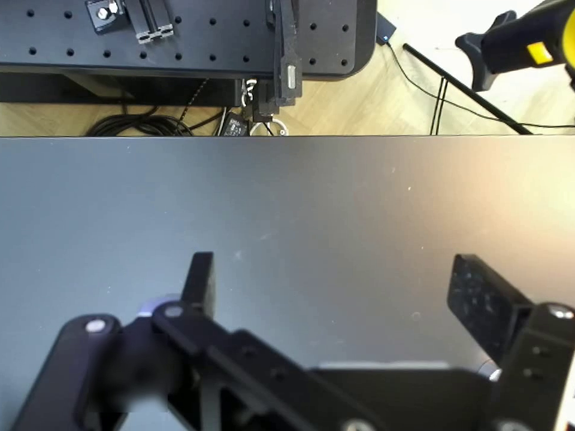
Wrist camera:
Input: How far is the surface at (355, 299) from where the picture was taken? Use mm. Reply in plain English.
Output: Around 489 mm.
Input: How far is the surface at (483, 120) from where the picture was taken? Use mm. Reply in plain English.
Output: Around 1299 mm.
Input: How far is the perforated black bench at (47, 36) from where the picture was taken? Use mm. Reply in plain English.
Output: Around 383 mm.
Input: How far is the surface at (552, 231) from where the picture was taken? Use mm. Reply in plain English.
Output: Around 529 mm.
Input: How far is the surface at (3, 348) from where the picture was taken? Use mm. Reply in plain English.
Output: Around 414 mm.
